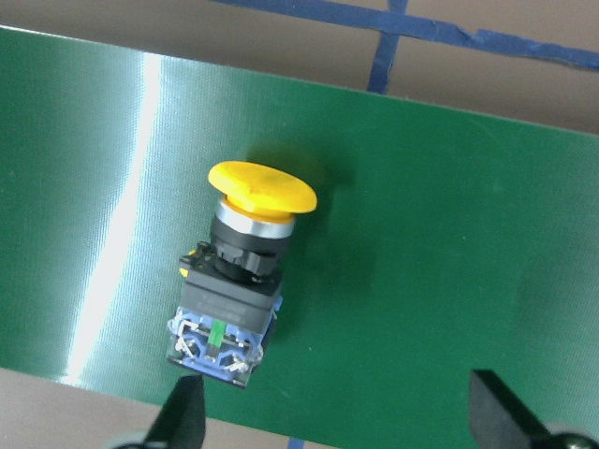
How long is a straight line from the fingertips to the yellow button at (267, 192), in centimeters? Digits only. 7.3
